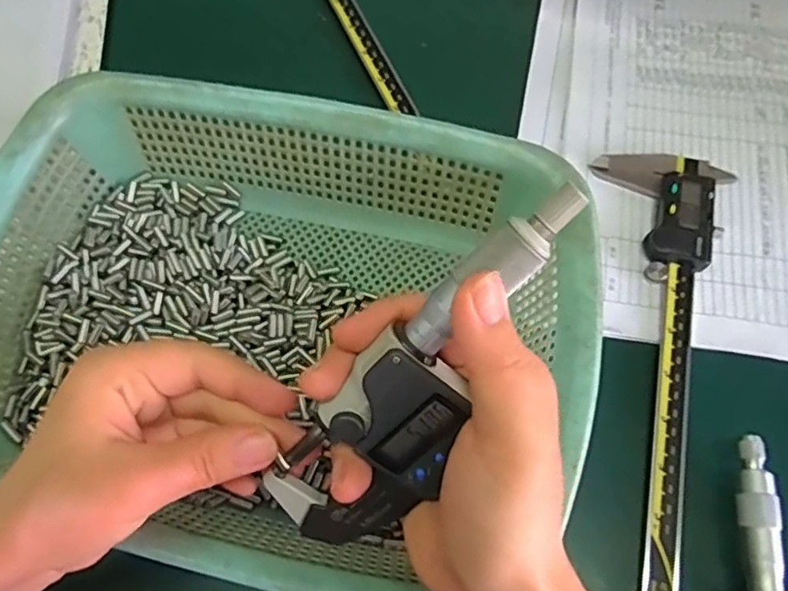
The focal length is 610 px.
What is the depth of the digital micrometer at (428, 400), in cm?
21.0
